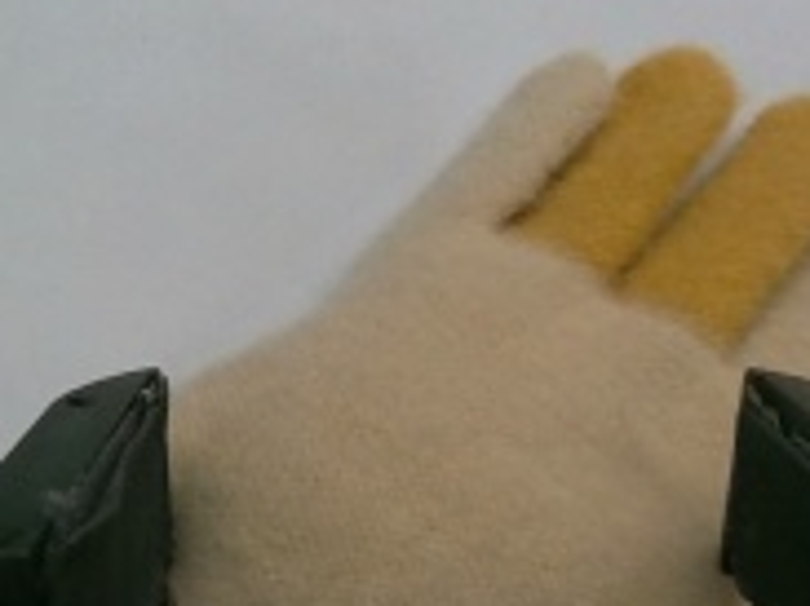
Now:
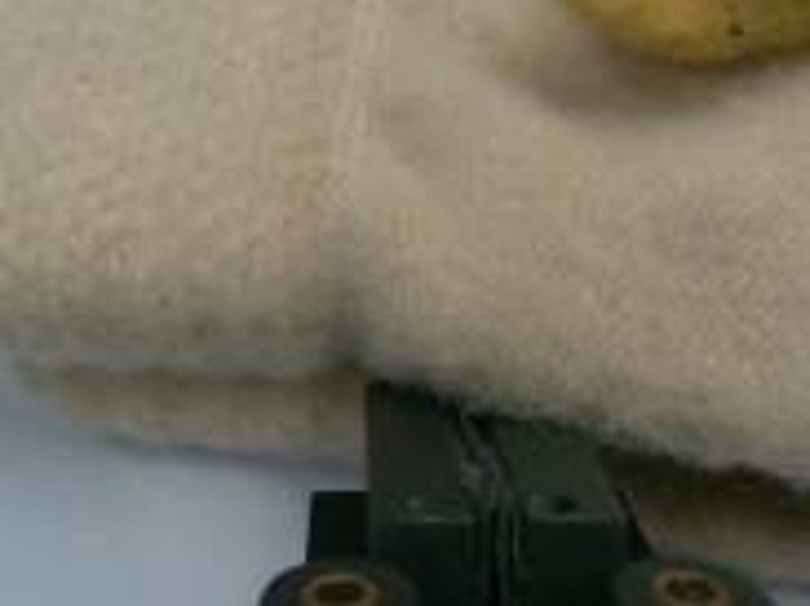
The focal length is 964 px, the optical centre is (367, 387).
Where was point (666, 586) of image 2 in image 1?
on the gripper
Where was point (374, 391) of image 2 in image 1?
moved
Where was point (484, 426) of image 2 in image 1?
moved
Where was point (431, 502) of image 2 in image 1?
on the gripper
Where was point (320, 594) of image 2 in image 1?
on the gripper
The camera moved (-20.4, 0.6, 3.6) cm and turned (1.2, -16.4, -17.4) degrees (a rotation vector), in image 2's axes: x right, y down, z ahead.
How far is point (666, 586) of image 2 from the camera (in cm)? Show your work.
Match in image 1: it moves with the camera, so can't triangulate
Depth: about 6.9 cm
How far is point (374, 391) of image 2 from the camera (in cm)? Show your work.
Match in image 1: it moved, so can't triangulate
Depth: about 9.1 cm
